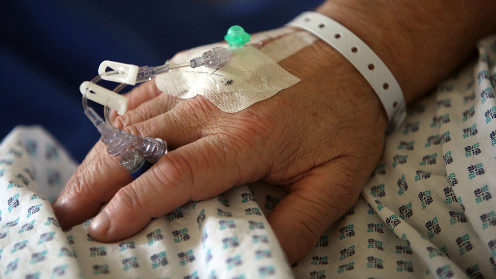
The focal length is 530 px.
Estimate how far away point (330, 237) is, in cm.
25.5
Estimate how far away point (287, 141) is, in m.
0.253
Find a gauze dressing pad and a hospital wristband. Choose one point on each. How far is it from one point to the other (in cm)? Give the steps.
Gauze dressing pad: pixel (234, 76), depth: about 25.6 cm
Hospital wristband: pixel (358, 61), depth: about 28.0 cm
Offset across the image: about 6.6 cm
Depth offset = 28.0 - 25.6 = 2.4 cm
Straight-line distance = sqrt(offset across the image^2 + depth offset^2) = sqrt(6.6^2 + 2.4^2) = 7.0 cm
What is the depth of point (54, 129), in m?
0.349
